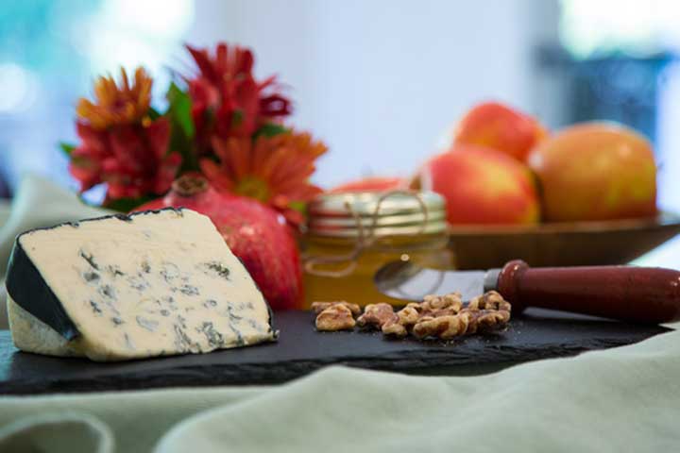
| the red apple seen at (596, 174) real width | 7.6 centimetres |
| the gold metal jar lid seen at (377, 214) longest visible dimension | 7.0 centimetres |
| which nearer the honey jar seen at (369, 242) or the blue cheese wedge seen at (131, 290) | The blue cheese wedge |
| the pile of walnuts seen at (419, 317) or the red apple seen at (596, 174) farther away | The red apple |
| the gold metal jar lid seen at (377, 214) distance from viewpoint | 63.1 centimetres |
